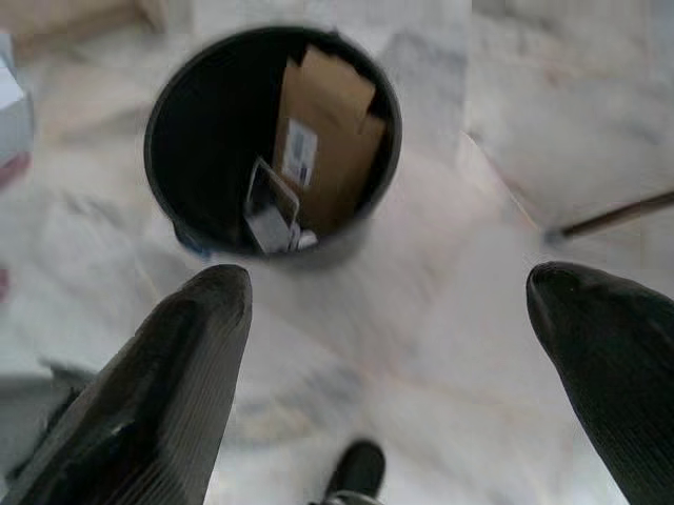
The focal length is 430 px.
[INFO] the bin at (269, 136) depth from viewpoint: 69.4 cm
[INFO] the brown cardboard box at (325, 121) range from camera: 56.2 cm
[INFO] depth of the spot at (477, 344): 66.5 cm
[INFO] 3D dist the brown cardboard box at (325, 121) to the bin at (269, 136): 16.3 cm
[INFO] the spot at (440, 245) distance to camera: 70.7 cm
